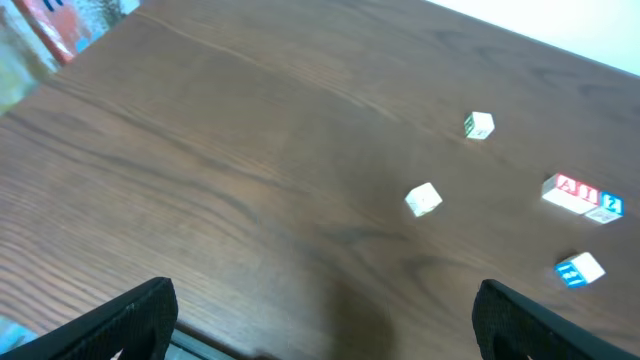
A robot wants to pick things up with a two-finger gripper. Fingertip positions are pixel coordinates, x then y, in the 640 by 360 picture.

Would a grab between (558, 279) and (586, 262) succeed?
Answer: Yes

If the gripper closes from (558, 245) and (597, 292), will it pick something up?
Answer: Yes

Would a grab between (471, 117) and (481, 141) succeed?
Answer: Yes

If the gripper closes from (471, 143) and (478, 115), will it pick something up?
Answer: Yes

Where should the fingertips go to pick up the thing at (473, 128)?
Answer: [[459, 118], [492, 139]]

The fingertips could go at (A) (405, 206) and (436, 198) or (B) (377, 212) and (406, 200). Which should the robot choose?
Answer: A

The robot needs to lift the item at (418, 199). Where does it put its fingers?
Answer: [[401, 183], [441, 219]]

